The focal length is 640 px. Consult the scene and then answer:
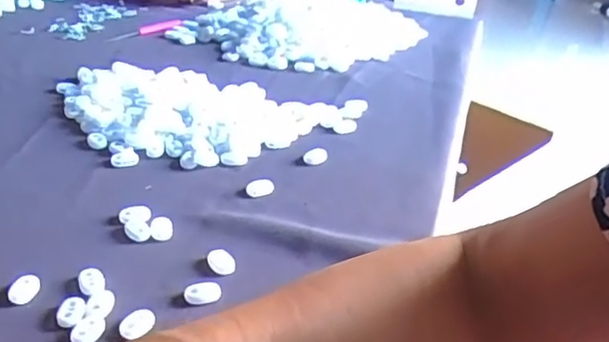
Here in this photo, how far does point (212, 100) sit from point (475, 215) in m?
2.327

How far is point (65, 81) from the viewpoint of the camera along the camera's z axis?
2.156 feet

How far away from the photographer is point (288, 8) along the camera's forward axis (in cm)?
82.5

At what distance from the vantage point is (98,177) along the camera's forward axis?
0.518 meters

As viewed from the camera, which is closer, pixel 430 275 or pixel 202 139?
pixel 430 275

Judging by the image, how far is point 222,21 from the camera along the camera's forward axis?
32.36 inches

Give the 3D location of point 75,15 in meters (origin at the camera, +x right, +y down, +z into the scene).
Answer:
(-0.306, -0.208, 0.844)

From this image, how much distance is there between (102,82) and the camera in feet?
2.084

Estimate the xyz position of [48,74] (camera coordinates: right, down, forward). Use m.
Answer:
(-0.275, -0.103, 0.672)

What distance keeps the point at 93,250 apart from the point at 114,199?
63mm

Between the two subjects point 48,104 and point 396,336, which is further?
point 48,104

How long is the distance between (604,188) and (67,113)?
0.476 m

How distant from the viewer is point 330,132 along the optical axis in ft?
2.015

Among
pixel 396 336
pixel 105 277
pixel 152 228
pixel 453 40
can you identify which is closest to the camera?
pixel 396 336

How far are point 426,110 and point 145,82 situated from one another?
0.950 feet

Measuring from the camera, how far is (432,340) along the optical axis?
325mm

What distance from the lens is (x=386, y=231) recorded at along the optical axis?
1.608ft

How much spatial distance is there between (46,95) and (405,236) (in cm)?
39.0

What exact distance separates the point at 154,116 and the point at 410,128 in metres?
0.245

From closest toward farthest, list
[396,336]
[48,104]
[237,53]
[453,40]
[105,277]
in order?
[396,336], [105,277], [48,104], [237,53], [453,40]

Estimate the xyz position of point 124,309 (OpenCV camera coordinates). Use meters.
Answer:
(-0.111, 0.086, 0.383)

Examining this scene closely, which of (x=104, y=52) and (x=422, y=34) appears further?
(x=422, y=34)

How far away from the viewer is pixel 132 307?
38.6 cm
